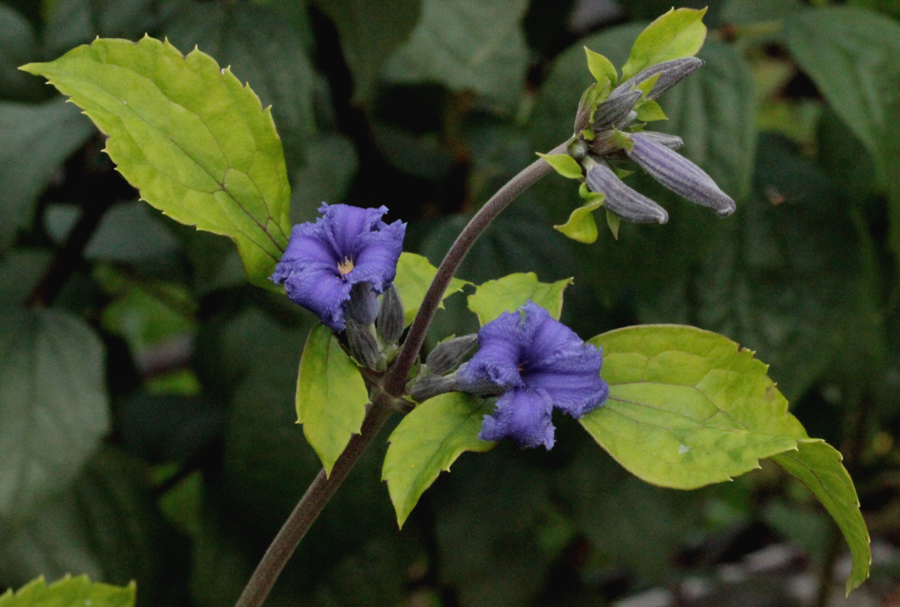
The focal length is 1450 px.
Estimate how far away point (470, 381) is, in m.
0.26
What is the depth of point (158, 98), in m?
0.27
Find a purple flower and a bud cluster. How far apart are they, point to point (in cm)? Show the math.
Purple flower: at (532, 375), depth ≈ 26.3 cm
Bud cluster: at (639, 144), depth ≈ 25.4 cm
Offset across the image ≈ 4.5 cm
Depth offset = 26.3 − 25.4 = 0.9 cm
Total distance = √(offset across the image² + depth offset²) = √(4.5² + 0.9²) = 4.6 cm
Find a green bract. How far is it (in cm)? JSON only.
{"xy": [710, 420], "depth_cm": 26.5}
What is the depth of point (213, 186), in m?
0.27
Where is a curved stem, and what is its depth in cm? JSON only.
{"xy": [452, 265], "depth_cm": 24.7}
